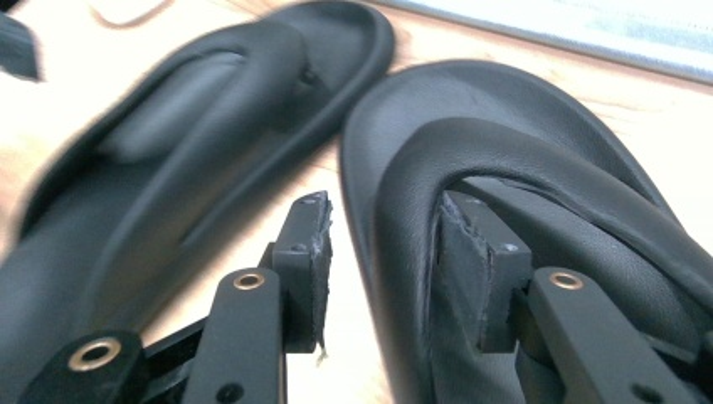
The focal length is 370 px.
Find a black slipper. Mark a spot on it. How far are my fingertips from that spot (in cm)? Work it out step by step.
Where the fingertips would meet: pixel (384, 223), depth ≈ 11.2 cm
Black slipper: pixel (152, 189), depth ≈ 14.2 cm
Ahead = object depth − fingertip depth = 14.2 − 11.2 = 3.0 cm
Right of the fingertips ≈ -8.8 cm
Down from the fingertips ≈ -1.1 cm
Straight-line distance = √(ahead² + right² + down²) = √(3.0² + (-8.8)² + (-1.1)²) = 9.4 cm
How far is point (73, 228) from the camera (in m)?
0.19
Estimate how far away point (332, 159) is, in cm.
19.3
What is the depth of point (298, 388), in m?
0.15
